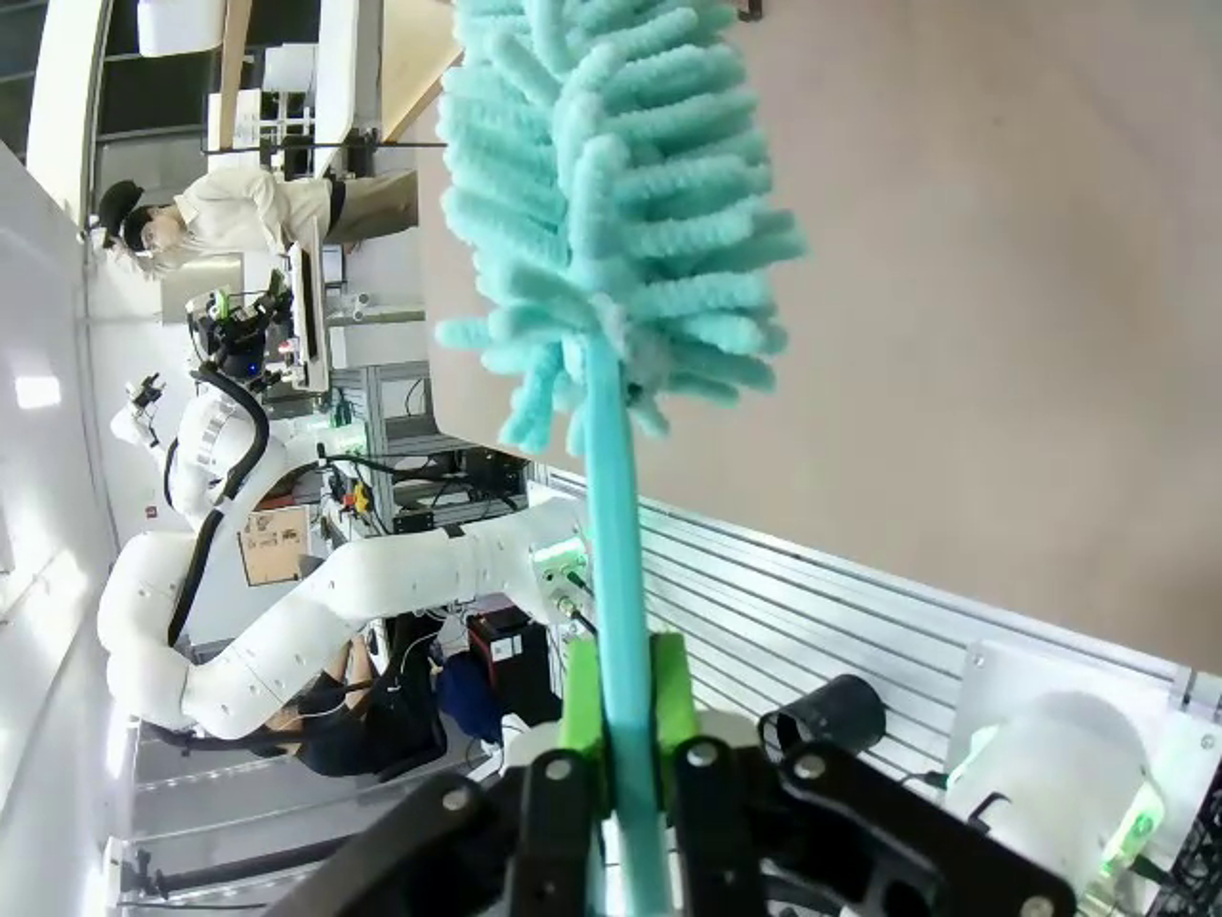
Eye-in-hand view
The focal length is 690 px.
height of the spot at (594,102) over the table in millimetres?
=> ~268 millimeters.
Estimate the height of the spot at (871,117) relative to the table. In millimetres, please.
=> ~0 millimeters.
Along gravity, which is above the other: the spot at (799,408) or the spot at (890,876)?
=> The spot at (890,876).
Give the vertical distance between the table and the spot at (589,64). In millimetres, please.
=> ~267 millimeters.
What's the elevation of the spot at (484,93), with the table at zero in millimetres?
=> ~281 millimeters.
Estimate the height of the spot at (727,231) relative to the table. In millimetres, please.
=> ~247 millimeters.
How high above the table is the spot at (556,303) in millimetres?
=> ~277 millimeters.
